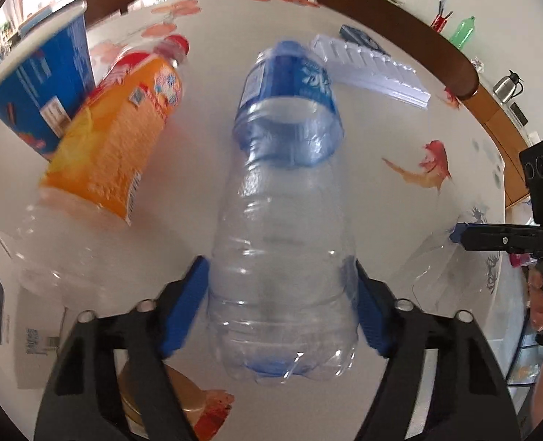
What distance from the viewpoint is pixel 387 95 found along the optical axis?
22.1 cm

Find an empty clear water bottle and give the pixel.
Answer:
[283, 233]

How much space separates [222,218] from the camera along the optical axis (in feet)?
0.442

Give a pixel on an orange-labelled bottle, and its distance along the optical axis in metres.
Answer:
(117, 149), 0.086 metres

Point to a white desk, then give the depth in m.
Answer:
[367,130], 0.188 m

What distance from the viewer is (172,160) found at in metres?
0.145

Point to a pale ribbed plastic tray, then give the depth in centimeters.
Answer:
(371, 72), 20.0 centimeters

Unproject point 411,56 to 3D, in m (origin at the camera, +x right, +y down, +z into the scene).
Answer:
(0.305, -0.353, 0.326)

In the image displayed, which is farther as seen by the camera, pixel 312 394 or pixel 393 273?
pixel 393 273

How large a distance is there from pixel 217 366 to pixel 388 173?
188 millimetres

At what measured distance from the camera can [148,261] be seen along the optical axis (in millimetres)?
120

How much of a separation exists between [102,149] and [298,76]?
10.7 cm

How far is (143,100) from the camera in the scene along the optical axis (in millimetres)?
96

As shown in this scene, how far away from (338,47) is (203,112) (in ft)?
0.590

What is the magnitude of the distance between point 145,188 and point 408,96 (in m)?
0.308

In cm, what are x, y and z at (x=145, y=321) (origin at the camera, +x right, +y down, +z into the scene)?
(-4.5, 3.6, 6.6)

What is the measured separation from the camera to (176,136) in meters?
0.153

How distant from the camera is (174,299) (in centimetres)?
7.8

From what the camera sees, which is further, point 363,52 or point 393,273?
point 363,52

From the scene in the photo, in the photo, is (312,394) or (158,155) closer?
(312,394)

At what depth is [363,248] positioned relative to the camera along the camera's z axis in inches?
5.66

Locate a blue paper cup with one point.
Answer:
(43,79)
